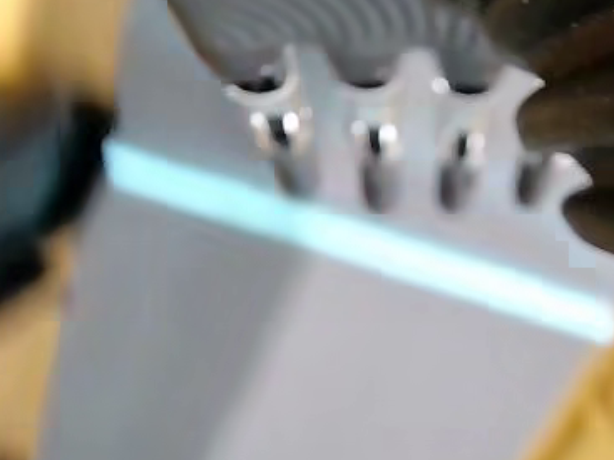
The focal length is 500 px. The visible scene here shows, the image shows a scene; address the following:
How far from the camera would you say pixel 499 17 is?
0.217ft

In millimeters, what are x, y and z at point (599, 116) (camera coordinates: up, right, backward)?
(13, 33, -56)

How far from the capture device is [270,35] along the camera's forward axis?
102mm

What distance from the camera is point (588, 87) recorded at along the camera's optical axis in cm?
5.7

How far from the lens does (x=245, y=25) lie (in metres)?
0.101

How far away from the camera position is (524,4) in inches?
2.36

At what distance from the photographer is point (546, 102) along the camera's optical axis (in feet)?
0.214

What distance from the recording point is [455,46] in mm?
86

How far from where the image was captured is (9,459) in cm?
59.1

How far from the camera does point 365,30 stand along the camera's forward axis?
0.091 meters
